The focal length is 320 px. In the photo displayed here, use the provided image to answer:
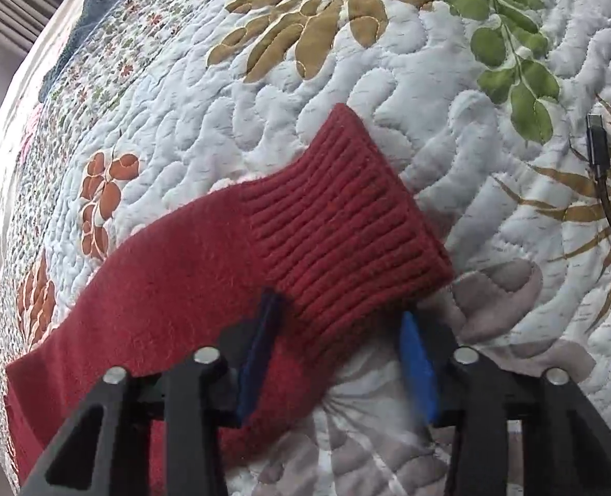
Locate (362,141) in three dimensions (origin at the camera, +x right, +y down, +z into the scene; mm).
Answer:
(20, -37, 106)

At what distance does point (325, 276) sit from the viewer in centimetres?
11.1

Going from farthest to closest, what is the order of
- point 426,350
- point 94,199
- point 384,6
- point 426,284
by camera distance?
point 94,199 > point 384,6 > point 426,284 > point 426,350

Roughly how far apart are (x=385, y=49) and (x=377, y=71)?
1.3cm

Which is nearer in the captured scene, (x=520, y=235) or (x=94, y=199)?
(x=520, y=235)

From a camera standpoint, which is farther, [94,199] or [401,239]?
[94,199]

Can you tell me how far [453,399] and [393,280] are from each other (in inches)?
1.87

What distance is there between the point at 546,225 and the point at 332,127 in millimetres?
95

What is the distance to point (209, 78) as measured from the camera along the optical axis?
15.6 cm

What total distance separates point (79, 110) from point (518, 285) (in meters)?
0.32

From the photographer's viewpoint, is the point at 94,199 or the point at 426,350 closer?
the point at 426,350

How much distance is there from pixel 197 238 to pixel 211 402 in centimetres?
7.7

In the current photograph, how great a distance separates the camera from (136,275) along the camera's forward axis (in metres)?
0.14

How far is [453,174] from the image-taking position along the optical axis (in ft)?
0.38

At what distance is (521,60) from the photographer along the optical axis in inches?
4.03

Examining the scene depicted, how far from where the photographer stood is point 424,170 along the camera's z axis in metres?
0.12

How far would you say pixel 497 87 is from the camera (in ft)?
0.35

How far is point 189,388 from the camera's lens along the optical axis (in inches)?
2.65

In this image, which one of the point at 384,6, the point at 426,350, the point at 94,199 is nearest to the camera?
the point at 426,350

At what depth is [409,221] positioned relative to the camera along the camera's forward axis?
99mm

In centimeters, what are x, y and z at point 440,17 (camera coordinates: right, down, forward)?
(6.1, -10.7, 11.0)

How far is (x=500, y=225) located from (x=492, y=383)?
7.0 centimetres

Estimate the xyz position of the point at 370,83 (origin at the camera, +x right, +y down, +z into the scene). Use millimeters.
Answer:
(27, -72, 125)
